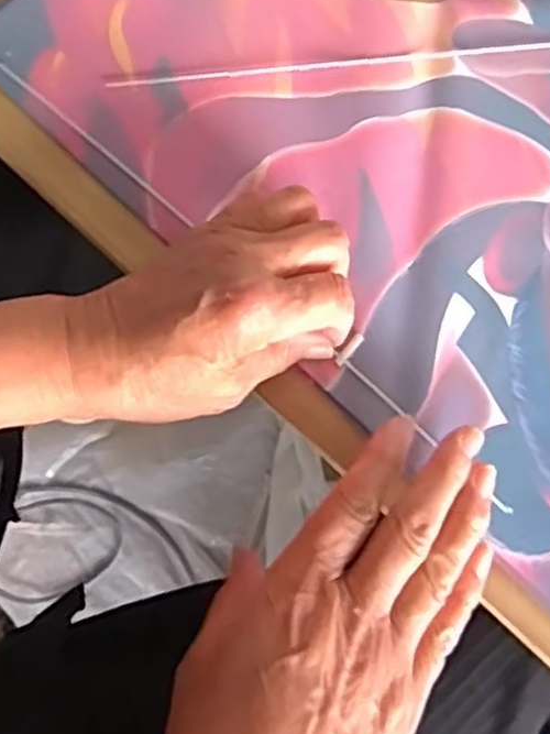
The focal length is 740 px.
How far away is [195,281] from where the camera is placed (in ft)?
0.966

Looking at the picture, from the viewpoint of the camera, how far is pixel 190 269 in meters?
0.300

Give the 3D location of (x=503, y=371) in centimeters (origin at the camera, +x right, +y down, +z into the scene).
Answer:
(10.6, 0.0, 34.6)

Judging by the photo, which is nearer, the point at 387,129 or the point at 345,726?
the point at 345,726

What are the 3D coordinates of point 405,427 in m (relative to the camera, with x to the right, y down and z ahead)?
(0.056, 0.023, 0.328)

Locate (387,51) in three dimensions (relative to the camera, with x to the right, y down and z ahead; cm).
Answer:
(6.0, -16.8, 36.7)

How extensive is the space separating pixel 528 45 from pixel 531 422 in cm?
19.9

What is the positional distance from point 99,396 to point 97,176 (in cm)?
12.9

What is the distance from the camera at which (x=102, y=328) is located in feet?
0.975

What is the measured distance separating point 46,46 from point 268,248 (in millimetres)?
188

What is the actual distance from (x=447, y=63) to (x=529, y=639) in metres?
0.273

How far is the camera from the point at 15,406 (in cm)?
29.6

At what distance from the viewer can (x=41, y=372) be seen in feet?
0.955

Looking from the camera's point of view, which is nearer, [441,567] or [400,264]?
[441,567]

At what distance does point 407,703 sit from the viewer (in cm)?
29.8

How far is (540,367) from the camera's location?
1.136ft

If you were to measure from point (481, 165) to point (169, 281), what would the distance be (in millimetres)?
172

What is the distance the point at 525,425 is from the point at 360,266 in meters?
0.104

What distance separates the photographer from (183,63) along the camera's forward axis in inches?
14.63

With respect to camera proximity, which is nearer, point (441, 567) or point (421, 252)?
point (441, 567)

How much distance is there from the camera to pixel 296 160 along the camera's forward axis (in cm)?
36.3
